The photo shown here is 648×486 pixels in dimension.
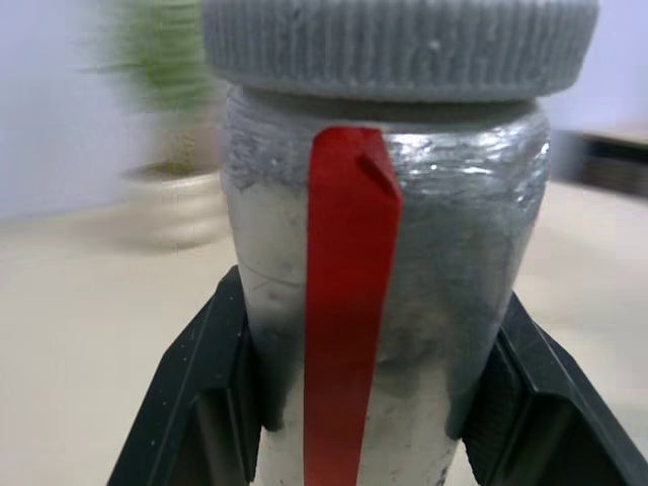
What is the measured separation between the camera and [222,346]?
0.063 m

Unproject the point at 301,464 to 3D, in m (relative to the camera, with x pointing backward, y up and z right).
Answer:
(-0.071, -0.039, -0.004)

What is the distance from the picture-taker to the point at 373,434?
0.064 m

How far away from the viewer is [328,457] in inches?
2.67

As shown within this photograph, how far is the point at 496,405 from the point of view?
0.205 ft

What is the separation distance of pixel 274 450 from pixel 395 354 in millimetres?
34

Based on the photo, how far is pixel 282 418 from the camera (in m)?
0.068

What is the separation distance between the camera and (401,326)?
0.056 metres

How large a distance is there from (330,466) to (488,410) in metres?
0.028

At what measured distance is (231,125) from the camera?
62 millimetres

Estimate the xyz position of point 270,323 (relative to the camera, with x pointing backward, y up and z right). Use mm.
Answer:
(-61, -12, -8)

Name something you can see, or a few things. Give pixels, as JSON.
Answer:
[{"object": "lid", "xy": [396, 46]}]

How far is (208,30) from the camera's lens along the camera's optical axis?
0.199ft

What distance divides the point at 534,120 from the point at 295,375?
0.053 metres
